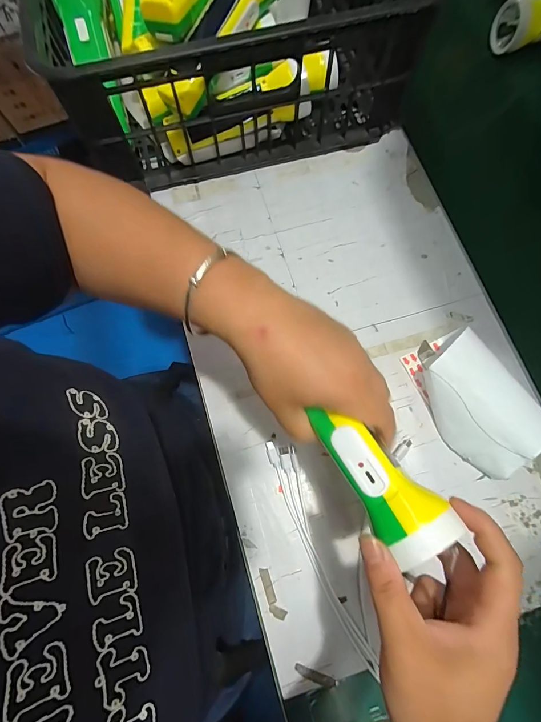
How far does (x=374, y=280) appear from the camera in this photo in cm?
39.8

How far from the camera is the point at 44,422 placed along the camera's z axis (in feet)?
0.569

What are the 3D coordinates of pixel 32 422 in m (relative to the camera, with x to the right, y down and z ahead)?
(-0.118, 0.031, 0.169)

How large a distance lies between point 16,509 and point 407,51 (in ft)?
1.670

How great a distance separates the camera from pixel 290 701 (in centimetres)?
27.5

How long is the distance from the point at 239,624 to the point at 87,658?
0.197 metres

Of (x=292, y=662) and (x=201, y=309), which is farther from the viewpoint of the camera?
(x=292, y=662)

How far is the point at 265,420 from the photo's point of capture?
0.351 metres

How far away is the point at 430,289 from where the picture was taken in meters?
0.393

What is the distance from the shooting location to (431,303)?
1.270 ft

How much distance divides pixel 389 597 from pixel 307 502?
14.9cm

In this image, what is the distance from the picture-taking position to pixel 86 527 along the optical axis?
178 mm

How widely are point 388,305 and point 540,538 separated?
268 millimetres

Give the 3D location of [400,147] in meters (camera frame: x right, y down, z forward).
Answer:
(0.163, -0.264, 0.448)

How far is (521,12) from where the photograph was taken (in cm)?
45.6

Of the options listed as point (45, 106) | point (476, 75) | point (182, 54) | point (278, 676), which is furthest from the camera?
point (45, 106)

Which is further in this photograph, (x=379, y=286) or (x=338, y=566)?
(x=379, y=286)

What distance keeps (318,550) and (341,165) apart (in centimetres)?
44.2

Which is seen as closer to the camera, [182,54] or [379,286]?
[182,54]

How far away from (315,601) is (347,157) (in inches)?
19.65

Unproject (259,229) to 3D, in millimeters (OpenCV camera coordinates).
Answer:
(-13, -153, 418)

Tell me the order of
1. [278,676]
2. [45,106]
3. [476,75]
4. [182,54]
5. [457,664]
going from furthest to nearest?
[45,106] → [476,75] → [182,54] → [278,676] → [457,664]

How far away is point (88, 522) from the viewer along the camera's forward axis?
0.179m
